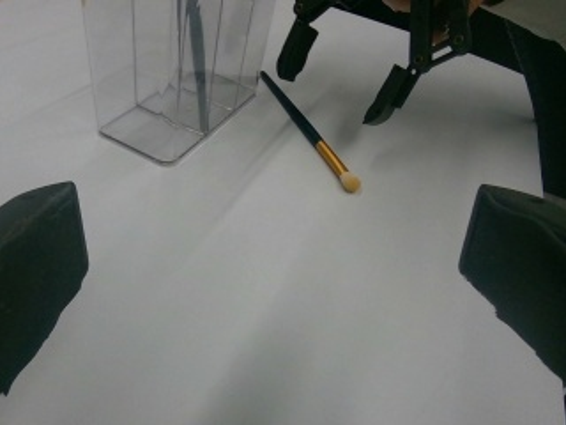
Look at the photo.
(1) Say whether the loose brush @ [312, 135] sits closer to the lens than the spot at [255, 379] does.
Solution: no
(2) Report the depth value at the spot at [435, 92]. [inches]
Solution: 16.0 inches
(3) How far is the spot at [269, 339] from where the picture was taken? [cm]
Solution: 17.1 centimetres
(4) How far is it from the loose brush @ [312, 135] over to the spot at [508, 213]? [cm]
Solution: 22.1 centimetres
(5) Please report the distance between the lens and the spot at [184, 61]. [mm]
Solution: 195 millimetres
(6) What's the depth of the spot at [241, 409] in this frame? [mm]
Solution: 147 millimetres
